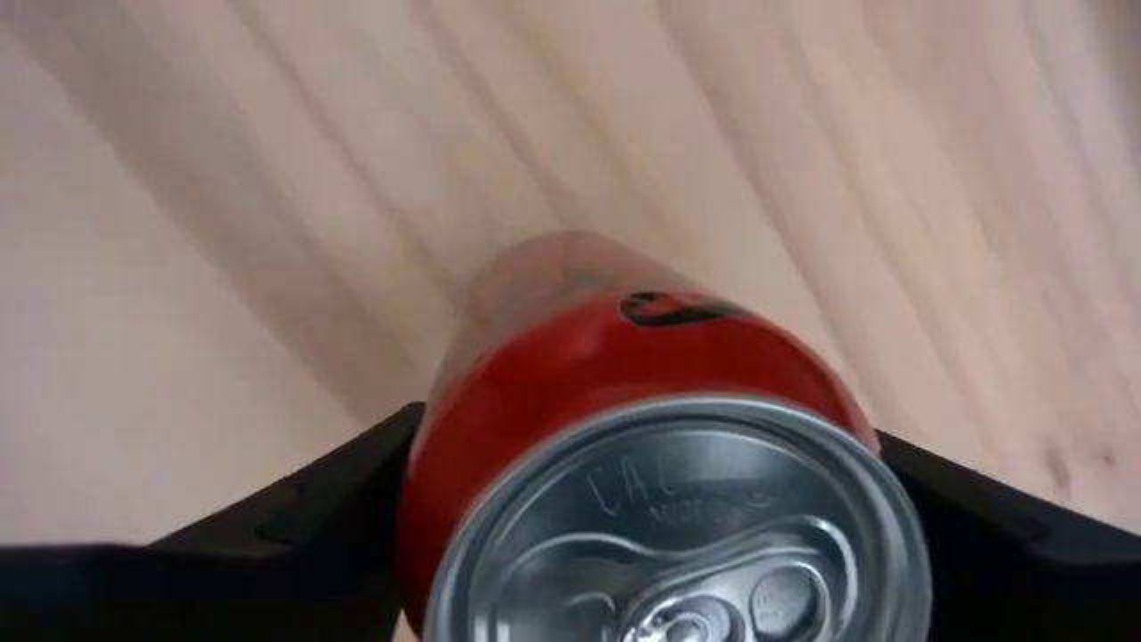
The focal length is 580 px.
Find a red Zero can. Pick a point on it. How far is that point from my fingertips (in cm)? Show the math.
Where the fingertips would meet: pixel (623, 423), depth ~ 10.9 cm
Red Zero can: pixel (655, 498), depth ~ 6.6 cm
Forward = object depth - fingertip depth = 6.6 - 10.9 = -4.3 cm
Right of the fingertips ~ -0.1 cm
Down from the fingertips ~ 0.1 cm
Distance = sqrt(forward**2 + right**2 + down**2) = sqrt((-4.3)**2 + (-0.1)**2 + 0.1**2) = 4.3 cm
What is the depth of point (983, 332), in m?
0.20
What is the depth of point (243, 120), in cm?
15.6
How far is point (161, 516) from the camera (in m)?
0.18
